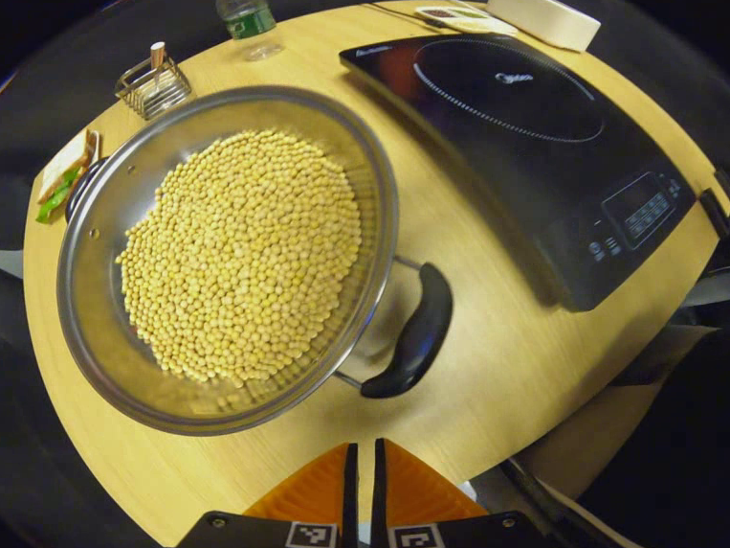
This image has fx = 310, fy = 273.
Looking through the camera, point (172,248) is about 7.5 inches away.
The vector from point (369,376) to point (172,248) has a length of 6.8 inches.
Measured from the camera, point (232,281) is 7.3 inches away.
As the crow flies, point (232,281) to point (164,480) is 8.7 inches.
